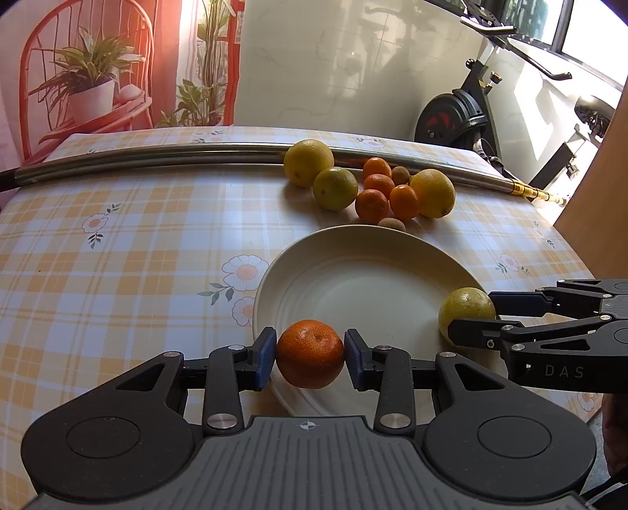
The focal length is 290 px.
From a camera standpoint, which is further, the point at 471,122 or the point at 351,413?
the point at 471,122

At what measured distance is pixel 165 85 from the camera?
27.09 inches

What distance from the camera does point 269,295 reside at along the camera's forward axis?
198 mm

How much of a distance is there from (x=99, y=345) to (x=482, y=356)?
28.7 cm

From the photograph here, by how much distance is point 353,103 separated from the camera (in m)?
1.339

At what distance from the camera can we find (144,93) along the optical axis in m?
0.623

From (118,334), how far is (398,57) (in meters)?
1.606

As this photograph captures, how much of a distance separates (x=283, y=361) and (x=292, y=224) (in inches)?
7.04

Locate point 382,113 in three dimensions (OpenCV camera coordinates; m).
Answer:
(0.396, -0.821, 1.402)

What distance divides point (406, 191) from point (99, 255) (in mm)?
318

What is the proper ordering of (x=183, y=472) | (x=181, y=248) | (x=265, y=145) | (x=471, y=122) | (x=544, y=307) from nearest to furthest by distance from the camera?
(x=183, y=472)
(x=544, y=307)
(x=181, y=248)
(x=265, y=145)
(x=471, y=122)

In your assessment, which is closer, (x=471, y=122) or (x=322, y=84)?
(x=471, y=122)

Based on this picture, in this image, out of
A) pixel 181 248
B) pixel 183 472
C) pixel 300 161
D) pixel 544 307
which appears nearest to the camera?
pixel 183 472

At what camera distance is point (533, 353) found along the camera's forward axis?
110 mm

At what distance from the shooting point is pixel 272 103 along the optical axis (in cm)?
125.1

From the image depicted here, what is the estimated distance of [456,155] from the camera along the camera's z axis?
547 mm

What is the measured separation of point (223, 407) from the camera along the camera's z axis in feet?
0.218

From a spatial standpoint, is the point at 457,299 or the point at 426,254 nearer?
the point at 457,299

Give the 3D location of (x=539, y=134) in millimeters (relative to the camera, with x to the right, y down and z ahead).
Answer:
(1015, -579, 893)

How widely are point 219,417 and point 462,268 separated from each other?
243 mm

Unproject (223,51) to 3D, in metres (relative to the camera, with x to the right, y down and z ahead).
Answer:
(-0.315, -0.794, 0.839)

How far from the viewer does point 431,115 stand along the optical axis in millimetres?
1229

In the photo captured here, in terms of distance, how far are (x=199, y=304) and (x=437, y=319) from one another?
19.0cm
